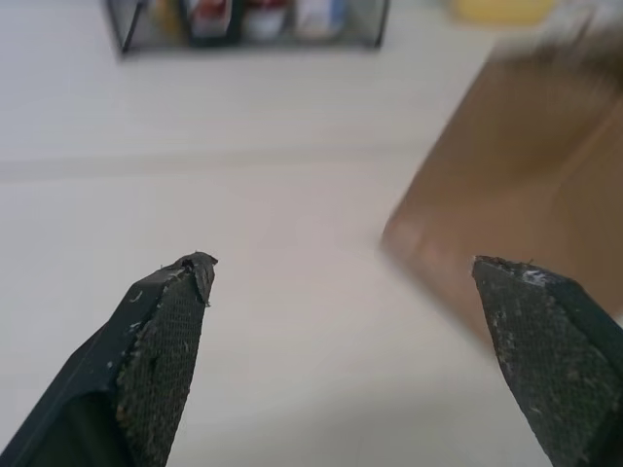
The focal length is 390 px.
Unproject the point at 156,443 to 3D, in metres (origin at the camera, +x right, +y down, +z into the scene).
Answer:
(-0.028, 0.037, 0.067)

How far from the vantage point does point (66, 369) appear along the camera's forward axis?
0.204ft

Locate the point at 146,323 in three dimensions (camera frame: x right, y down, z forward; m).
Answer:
(-0.029, 0.015, 0.065)

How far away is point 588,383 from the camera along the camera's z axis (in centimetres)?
6.2

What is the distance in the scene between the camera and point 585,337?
0.063 meters

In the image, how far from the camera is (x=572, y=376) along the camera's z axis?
6.6 centimetres

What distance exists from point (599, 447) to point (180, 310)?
0.259 feet

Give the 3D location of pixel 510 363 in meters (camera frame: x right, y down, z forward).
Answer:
(0.044, 0.029, 0.085)

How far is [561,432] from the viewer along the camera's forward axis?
0.069 meters

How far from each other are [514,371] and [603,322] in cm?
2.5

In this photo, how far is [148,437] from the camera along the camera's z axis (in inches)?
2.53

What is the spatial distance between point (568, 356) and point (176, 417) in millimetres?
75

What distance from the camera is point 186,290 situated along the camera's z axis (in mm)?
85

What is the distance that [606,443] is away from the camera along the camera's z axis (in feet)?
0.200

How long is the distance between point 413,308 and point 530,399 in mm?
139

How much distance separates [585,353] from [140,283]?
83 mm

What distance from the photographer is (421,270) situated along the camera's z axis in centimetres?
23.1

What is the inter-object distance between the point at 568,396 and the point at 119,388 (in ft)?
0.247
